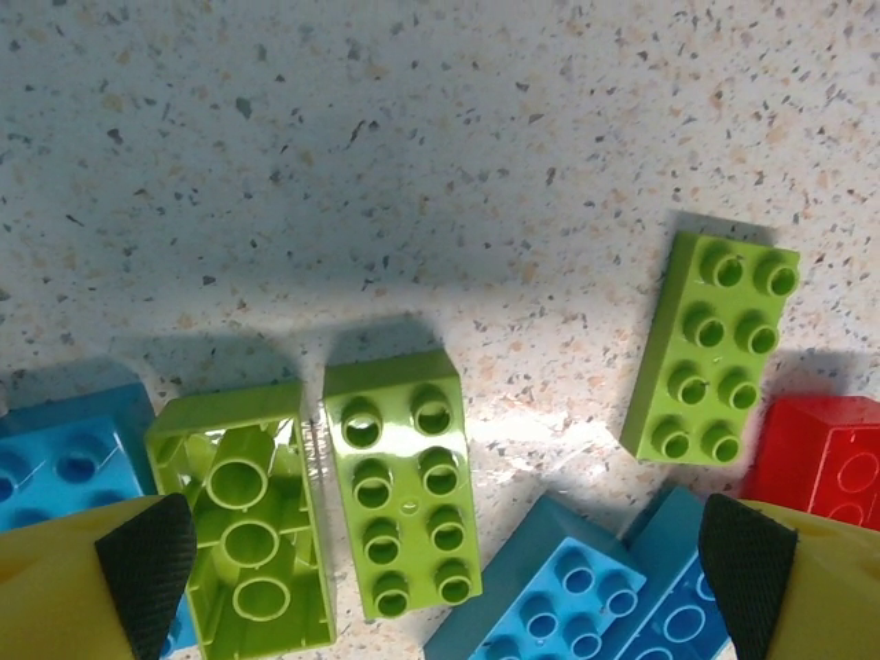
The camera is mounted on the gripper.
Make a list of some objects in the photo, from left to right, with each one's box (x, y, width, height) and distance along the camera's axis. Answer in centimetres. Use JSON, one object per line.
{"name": "blue toy brick", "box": [0, 384, 197, 272], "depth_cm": 11.1}
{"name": "green toy brick", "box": [147, 384, 189, 276], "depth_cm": 13.0}
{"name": "green toy brick", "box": [324, 351, 159, 266], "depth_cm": 12.3}
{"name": "blue toy brick", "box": [425, 495, 220, 165], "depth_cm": 14.0}
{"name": "green toy brick", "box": [620, 232, 179, 233], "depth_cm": 13.9}
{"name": "blue toy brick", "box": [620, 558, 109, 102], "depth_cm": 15.4}
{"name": "blue toy brick", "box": [626, 487, 78, 92], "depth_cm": 15.3}
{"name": "red toy brick", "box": [741, 396, 139, 135], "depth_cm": 14.3}

